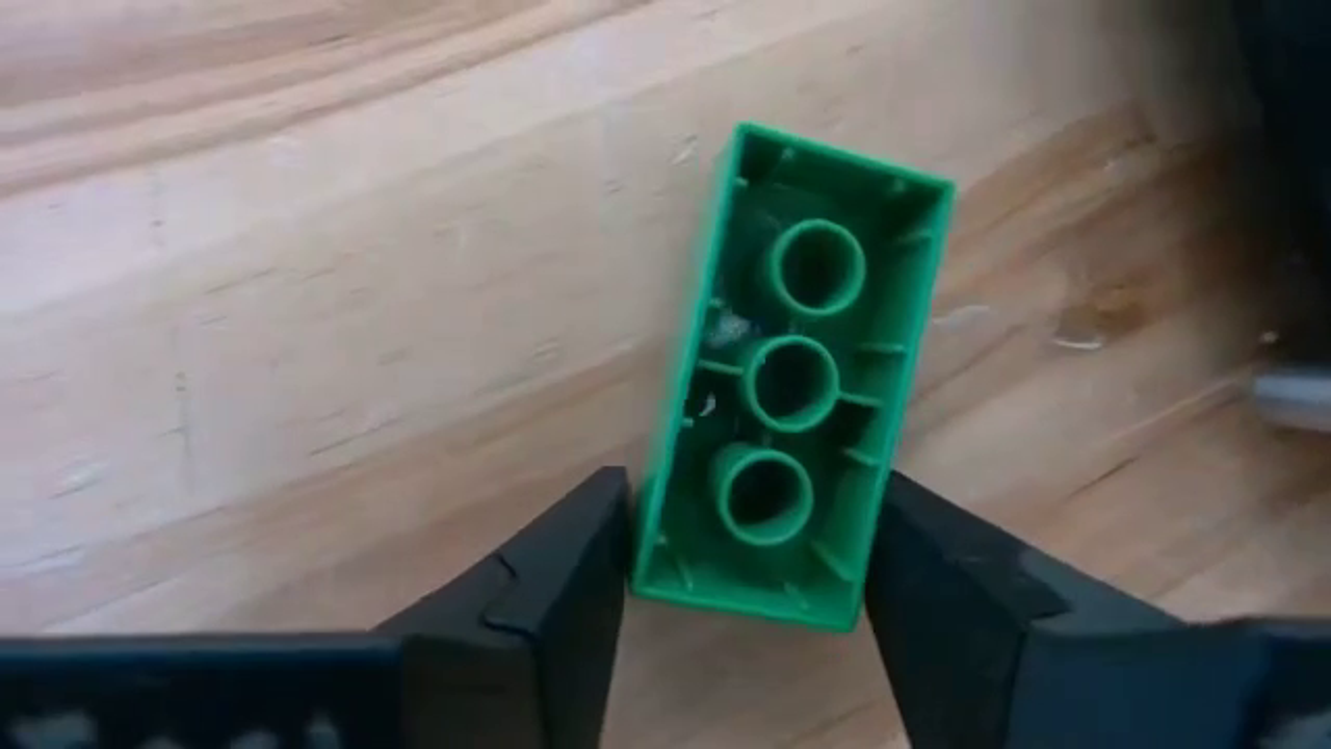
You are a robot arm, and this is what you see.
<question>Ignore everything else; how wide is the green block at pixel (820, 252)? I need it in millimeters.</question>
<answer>The green block at pixel (820, 252) measures 32 millimeters across.</answer>
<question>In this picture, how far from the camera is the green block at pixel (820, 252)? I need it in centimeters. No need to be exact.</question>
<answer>From the lens, the green block at pixel (820, 252) is about 10 centimeters away.</answer>
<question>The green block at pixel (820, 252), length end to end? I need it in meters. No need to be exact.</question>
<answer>The real-world length of the green block at pixel (820, 252) comes to approximately 0.06 meters.</answer>
